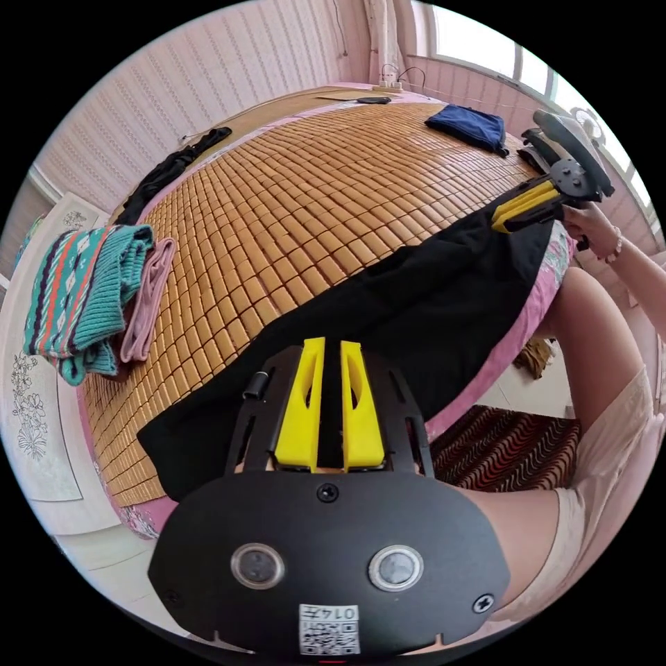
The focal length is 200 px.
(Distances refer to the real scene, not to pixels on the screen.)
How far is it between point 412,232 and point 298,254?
0.606ft

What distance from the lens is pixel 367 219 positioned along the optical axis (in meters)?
0.285

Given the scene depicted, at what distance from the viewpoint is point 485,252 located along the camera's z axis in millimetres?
238

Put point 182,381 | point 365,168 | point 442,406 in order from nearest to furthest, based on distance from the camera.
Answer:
point 442,406 < point 182,381 < point 365,168

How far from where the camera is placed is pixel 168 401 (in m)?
0.253

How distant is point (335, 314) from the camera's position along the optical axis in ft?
0.758

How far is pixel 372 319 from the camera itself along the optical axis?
0.753 feet

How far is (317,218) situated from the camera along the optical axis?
0.300 metres

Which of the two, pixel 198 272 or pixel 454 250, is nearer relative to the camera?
pixel 454 250

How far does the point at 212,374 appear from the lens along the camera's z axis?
0.255 m

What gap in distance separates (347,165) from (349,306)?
37.9cm

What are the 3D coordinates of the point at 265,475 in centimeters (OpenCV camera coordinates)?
(-2.1, 4.1, 4.8)

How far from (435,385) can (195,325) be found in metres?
0.368

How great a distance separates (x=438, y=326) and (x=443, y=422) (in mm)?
124

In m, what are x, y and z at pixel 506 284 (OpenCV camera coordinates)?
(0.260, -0.084, 0.223)

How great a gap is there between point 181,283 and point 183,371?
0.607 feet

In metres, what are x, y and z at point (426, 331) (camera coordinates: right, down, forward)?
(0.110, -0.009, 0.223)

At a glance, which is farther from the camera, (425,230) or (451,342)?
(425,230)

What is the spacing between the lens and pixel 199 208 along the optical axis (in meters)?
0.371

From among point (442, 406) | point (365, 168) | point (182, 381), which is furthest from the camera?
point (365, 168)

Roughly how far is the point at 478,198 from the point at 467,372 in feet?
1.198

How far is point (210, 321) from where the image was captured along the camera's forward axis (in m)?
0.271

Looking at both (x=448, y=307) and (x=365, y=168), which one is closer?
(x=448, y=307)
